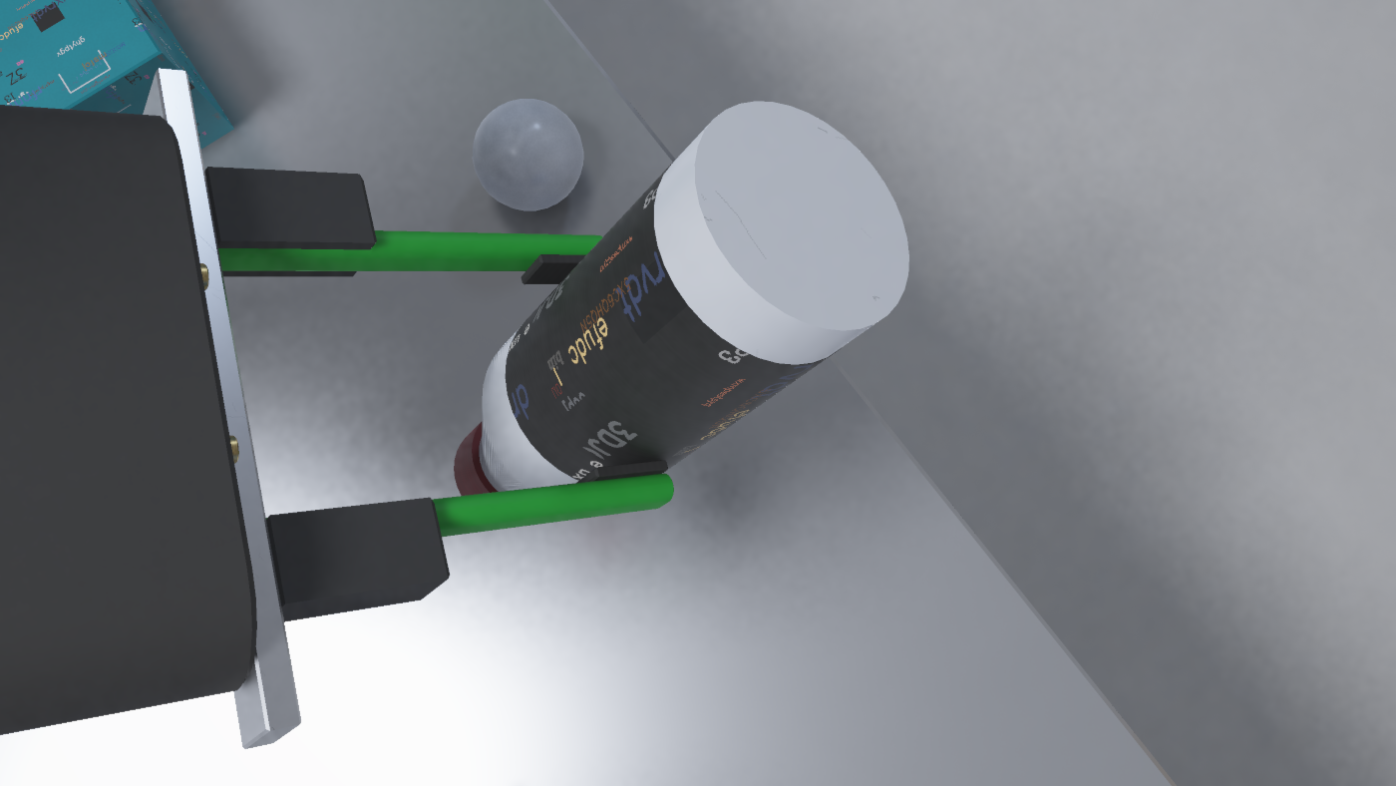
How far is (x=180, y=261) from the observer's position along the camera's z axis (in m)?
0.221

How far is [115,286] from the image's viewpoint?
21.3 centimetres

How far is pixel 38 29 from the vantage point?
43.9 cm

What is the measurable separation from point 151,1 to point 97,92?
0.097 meters

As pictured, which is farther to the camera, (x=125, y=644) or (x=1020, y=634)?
(x=1020, y=634)

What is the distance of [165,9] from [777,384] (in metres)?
0.394

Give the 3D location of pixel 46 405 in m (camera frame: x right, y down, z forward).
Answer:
(-0.105, 0.002, 0.199)

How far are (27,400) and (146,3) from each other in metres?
0.349

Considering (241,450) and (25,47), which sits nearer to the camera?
(241,450)

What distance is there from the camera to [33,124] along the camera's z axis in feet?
0.716

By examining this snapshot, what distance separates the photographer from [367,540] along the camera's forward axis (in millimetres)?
229

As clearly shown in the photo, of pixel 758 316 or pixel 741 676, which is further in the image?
pixel 741 676

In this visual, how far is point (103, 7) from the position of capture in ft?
1.446

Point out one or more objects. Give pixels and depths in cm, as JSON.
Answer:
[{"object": "ball", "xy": [527, 155], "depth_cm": 45.9}]

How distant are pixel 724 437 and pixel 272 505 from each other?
0.578 feet

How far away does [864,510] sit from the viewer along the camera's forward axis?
18.69 inches

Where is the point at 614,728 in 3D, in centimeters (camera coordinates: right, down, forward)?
(-3.1, 12.5, 46.0)

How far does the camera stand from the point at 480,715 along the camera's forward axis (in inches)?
18.17
